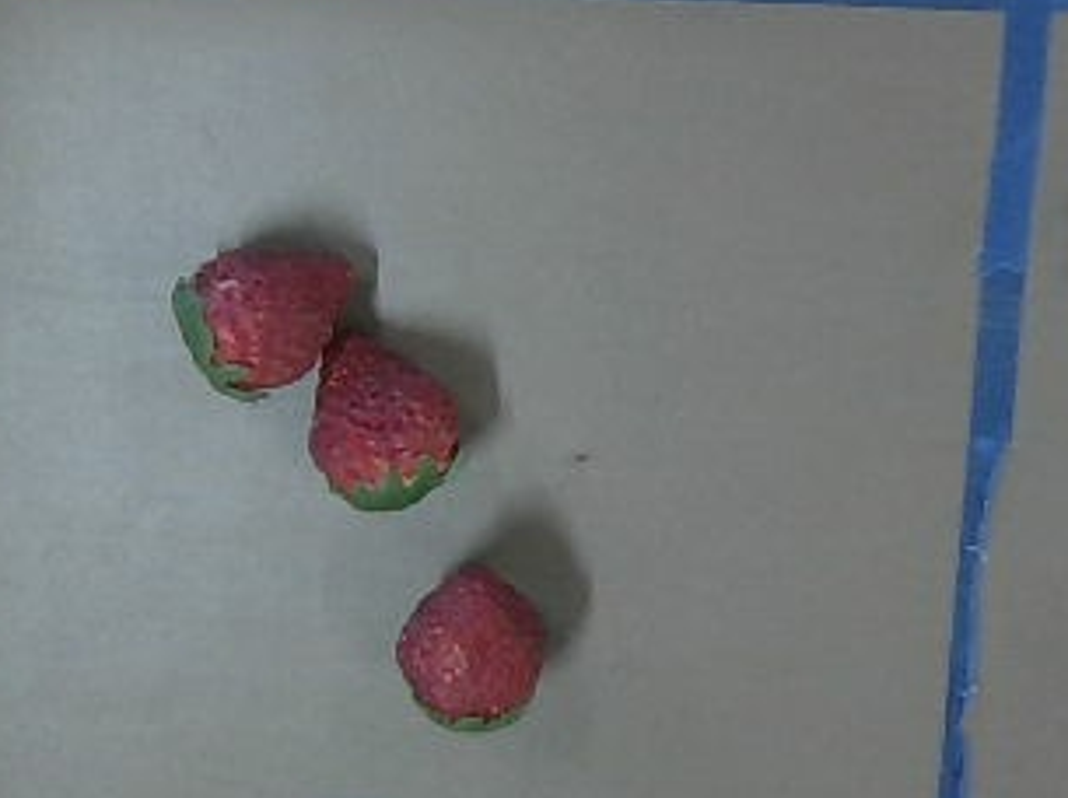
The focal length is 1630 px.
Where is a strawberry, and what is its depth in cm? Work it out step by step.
Pixel: (470, 649)
Opposite edges: (423, 705), (527, 601)
Span in the image = √((527 - 423)² + (705 - 601)²) = 147 px
Actual span ≈ 3.1 cm
Depth = focal length · actual span / span in the image = 1630 · 3.1 / 147 = 34.4 cm
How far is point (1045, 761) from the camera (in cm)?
38.7
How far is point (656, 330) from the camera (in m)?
0.362
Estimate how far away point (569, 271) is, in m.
0.359
